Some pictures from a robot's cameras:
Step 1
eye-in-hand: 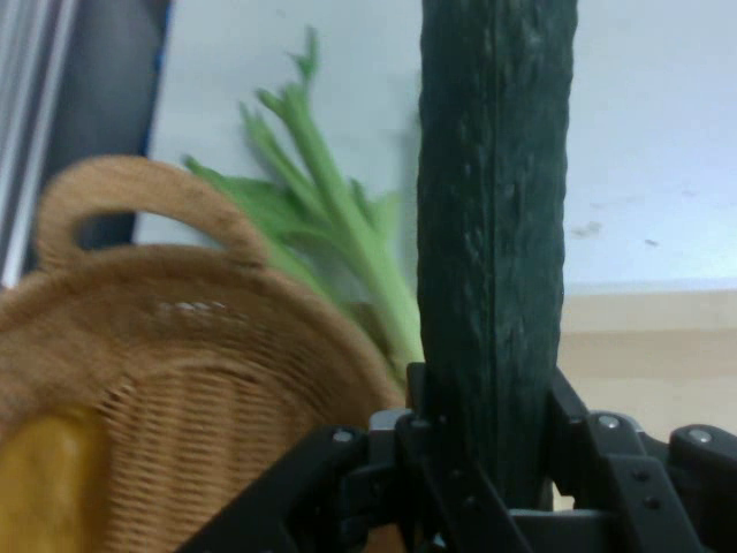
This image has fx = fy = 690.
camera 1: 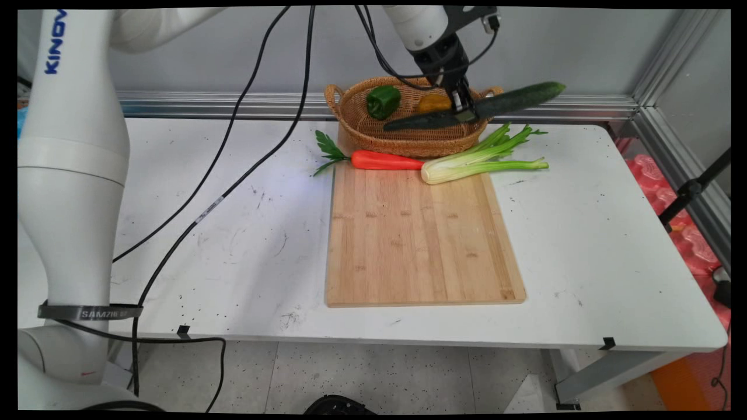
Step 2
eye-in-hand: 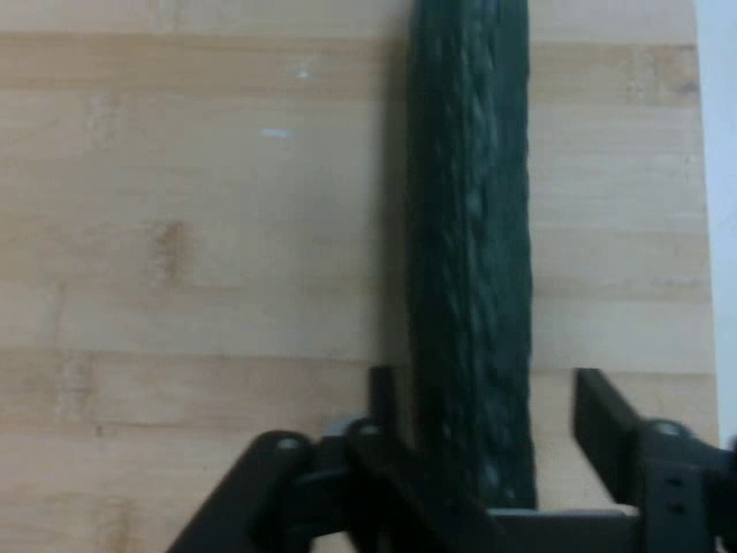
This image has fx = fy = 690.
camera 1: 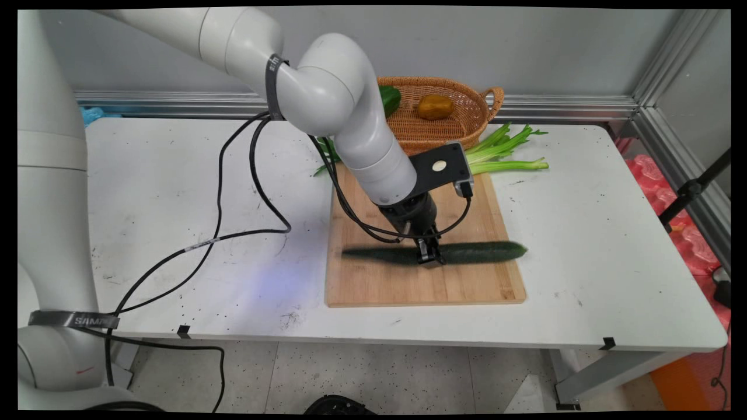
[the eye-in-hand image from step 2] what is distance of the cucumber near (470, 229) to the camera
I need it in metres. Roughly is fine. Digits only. 0.19
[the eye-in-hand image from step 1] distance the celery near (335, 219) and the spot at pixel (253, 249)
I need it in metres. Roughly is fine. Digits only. 0.08
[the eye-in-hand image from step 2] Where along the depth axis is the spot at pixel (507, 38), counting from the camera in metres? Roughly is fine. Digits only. 0.21
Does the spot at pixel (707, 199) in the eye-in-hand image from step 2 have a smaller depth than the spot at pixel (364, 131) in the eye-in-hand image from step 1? Yes
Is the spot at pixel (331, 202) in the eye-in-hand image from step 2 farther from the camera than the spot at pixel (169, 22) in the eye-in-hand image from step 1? No
